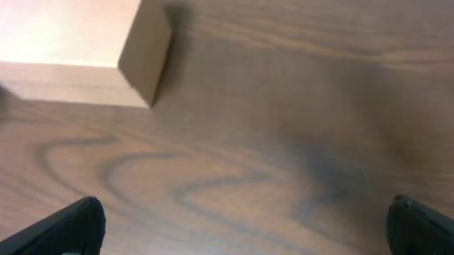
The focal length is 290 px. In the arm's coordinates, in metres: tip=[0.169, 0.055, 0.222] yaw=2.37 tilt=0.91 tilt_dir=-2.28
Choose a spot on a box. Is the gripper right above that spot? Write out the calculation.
Box: at (68, 36)
Where the gripper would land: (261, 251)
Offset right in the picture ≈ -0.198 m
Offset up in the picture ≈ 0.204 m
Picture right, in the arm's axes = (cos(yaw), sin(yaw)) = (cos(2.37), sin(2.37)) = (-0.717, 0.697)
Picture up, in the arm's axes = (-sin(yaw), cos(yaw)) = (-0.697, -0.717)
Move = offset right · picture right + offset up · picture up = -0.198 · (-0.717, 0.697) + 0.204 · (-0.697, -0.717) = (0.000, -0.284) m
Target = tip + move = (0.169, 0.055) + (0.000, -0.284) = (0.169, -0.229) m
Length of the move = √(0.000² + (-0.284)²) = 0.284 m
Lined up (within 0.02 m)? 0.284 ≥ 0.02, so no
